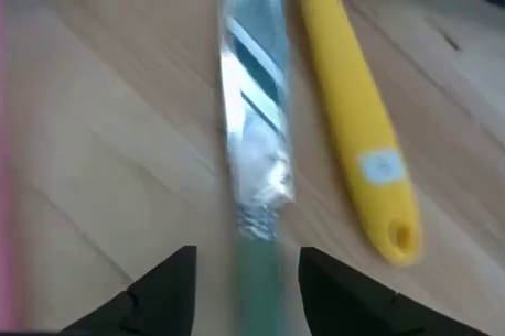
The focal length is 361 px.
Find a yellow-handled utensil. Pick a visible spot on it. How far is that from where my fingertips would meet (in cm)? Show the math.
Where the fingertips would meet: at (250, 260), depth: about 10.9 cm
Yellow-handled utensil: at (359, 131), depth: about 11.3 cm
Forward = object depth - fingertip depth = 11.3 - 10.9 = 0.4 cm
Right of the fingertips: about 3.5 cm
Down from the fingertips: about -4.0 cm
Distance = sqrt(forward^2 + right^2 + down^2) = sqrt(0.4^2 + 3.5^2 + (-4.0)^2) = 5.3 cm
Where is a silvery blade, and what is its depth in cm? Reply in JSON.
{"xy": [253, 198], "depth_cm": 11.4}
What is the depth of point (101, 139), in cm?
11.5
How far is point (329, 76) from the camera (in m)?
0.116
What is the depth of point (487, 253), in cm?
12.6
